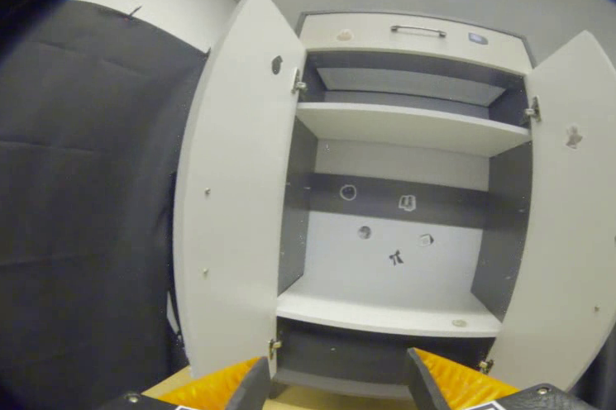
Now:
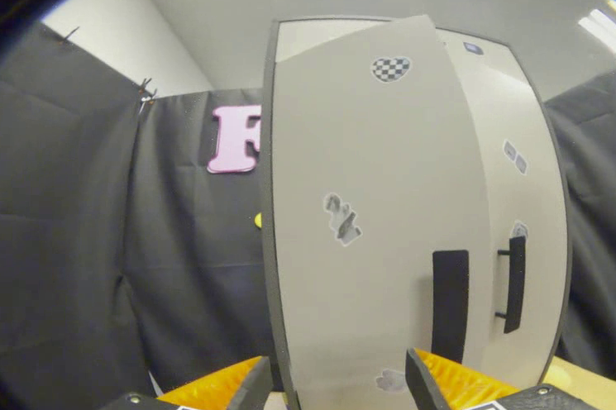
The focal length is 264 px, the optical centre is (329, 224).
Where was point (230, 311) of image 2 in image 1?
hidden
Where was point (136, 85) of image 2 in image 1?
[201, 53]
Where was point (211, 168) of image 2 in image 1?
hidden
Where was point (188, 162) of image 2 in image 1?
hidden
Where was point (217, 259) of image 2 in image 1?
hidden
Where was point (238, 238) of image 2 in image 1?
hidden
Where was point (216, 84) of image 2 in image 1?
hidden
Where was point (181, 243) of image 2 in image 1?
hidden
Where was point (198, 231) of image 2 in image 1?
hidden
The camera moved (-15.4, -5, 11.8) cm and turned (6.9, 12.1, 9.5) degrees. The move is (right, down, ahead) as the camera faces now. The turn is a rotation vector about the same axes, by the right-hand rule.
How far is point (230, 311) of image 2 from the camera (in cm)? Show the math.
In image 1: hidden, so can't triangulate
Depth by eye ≈ 75.0 cm
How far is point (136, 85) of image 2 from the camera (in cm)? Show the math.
In image 1: (201, 53)
Lens distortion: too large to triangulate
Depth by eye ≈ 73.9 cm
